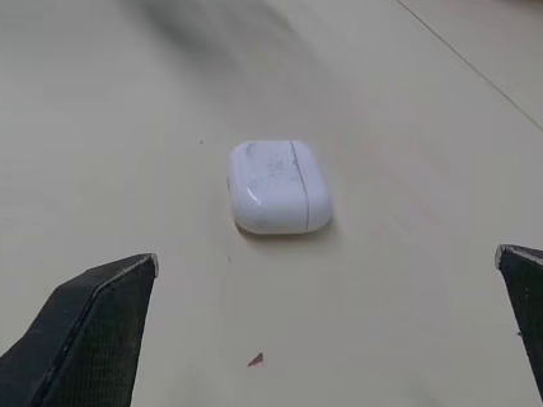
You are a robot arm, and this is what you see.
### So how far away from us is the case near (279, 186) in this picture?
0.221 metres

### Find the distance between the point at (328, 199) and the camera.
0.220 metres

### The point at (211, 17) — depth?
0.353 metres

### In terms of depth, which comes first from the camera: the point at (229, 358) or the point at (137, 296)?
the point at (137, 296)

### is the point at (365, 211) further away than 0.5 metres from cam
no

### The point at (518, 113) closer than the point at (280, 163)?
no

